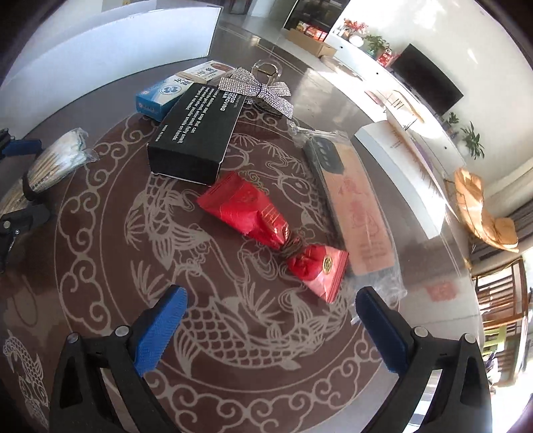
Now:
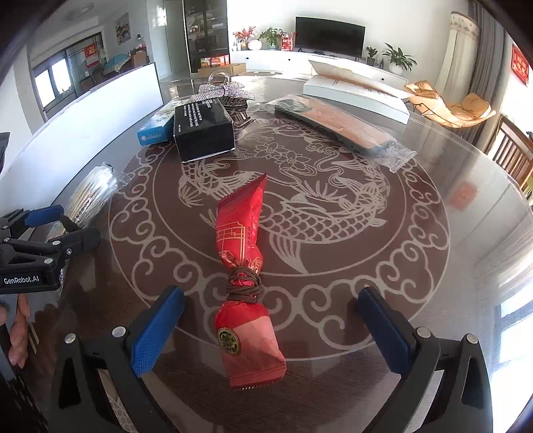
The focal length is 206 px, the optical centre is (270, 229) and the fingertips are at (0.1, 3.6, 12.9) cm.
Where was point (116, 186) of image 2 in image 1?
[83, 160]
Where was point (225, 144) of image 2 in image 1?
[201, 178]
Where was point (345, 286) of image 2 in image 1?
[214, 401]
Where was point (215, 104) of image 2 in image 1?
[231, 109]
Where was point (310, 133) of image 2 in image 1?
[315, 207]
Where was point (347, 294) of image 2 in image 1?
[211, 406]
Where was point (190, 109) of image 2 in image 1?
[202, 99]
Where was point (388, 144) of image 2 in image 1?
[383, 272]
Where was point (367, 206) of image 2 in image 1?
[294, 344]
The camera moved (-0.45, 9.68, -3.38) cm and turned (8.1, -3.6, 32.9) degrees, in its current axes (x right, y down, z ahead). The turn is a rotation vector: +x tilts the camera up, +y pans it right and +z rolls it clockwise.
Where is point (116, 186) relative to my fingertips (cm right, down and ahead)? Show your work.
Match in image 1: (83, 160)
Lens distortion: too large to triangulate
Estimated depth ≈ 16.1 cm
Right of the camera ≈ -15.4 cm
Down from the camera ≈ -4.3 cm
From the fingertips = (right, down, depth) - fingertips = (-15.4, -4.3, 16.1) - (0.1, 3.6, 12.9) = (-15.5, -7.9, 3.2) cm
Would closing now pinch that exact spot? no
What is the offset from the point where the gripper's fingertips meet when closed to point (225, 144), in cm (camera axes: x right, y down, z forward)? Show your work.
Match in image 1: (201, 178)
Lens distortion: small
Corrected for the turn = (201, 178) rotated by (-8.1, 3.6, -32.9) degrees = (207, 248)
Shift in y = 248 - 144 = 104 px
Pixels from centre = 248 - 229 = 19 px
Depth = (focal length * move down - pixels from centre * move ahead) / shift = (206 * 9.68 - 19 * (-3.38)) / 104 = (1994.08 - (-64.22)) / 104 = 2058.3 / 104 = 19.8 cm
Right of the camera ≈ -4.7 cm
Down from the camera ≈ -8.8 cm
From the fingertips = (right, down, depth) - fingertips = (-4.7, -8.8, 19.8) - (0.1, 3.6, 12.9) = (-4.8, -12.4, 6.9) cm
Would closing now pinch that exact spot? no
